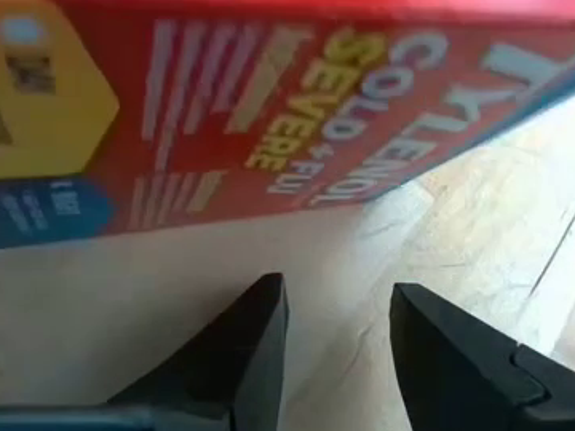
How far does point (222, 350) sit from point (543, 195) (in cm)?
11.1

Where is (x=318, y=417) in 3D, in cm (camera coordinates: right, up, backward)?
(0.6, -4.2, -10.7)

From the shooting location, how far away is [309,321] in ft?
0.369

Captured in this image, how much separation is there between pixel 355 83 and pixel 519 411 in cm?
4.2

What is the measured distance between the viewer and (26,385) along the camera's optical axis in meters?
0.093

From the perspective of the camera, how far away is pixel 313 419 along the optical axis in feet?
0.350

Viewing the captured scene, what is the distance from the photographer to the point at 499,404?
61 millimetres

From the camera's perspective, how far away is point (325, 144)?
81 mm

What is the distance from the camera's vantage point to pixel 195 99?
60 mm

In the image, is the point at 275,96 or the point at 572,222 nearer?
the point at 275,96

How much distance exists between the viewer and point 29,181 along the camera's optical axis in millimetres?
72

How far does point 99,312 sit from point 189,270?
1.9 centimetres

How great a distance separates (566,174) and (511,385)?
4.23 inches

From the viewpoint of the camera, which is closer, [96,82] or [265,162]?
[96,82]

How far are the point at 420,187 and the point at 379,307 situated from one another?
0.034 m

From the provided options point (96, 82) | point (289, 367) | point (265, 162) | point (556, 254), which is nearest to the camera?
point (96, 82)

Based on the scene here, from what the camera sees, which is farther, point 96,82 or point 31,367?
point 31,367

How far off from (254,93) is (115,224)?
5.0 cm

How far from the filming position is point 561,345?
13.1cm

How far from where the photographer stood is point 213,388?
6.2 centimetres

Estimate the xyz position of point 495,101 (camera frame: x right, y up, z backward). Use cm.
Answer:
(3.1, 1.7, -7.6)

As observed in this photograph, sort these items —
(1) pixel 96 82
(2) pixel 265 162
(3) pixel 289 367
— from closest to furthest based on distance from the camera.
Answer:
(1) pixel 96 82
(2) pixel 265 162
(3) pixel 289 367

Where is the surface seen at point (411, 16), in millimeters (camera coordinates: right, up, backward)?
(13, 20, -52)
